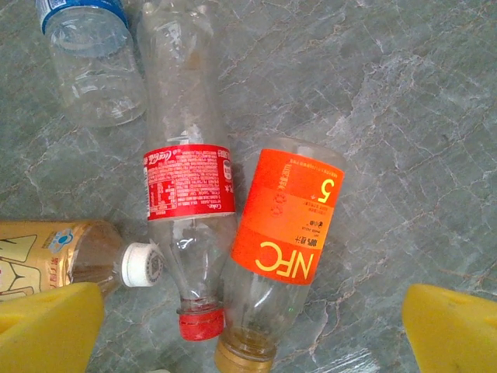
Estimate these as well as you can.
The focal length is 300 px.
Q1. Quick one: the orange NFC bottle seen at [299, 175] relative to the gripper fingertips, in millimetres, axes x right, y up, z forward?
A1. (28, 40, 87)

